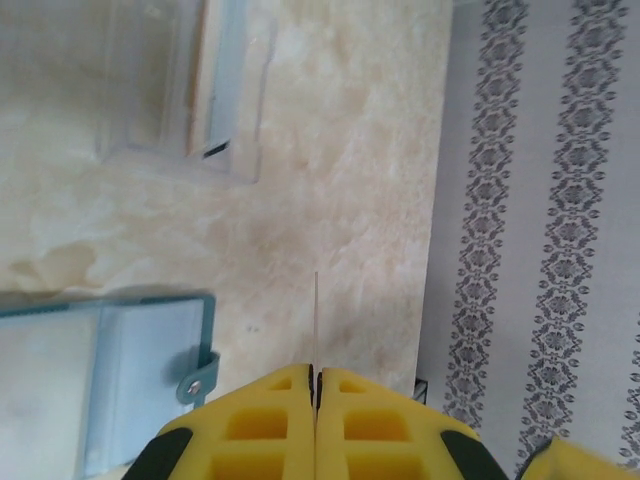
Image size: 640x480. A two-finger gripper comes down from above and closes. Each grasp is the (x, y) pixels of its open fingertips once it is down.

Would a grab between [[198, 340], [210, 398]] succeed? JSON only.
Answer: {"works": true}

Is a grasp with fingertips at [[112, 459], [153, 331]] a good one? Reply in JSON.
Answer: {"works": false, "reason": "misses"}

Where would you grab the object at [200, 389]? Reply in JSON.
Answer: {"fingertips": [[193, 346], [193, 408]]}

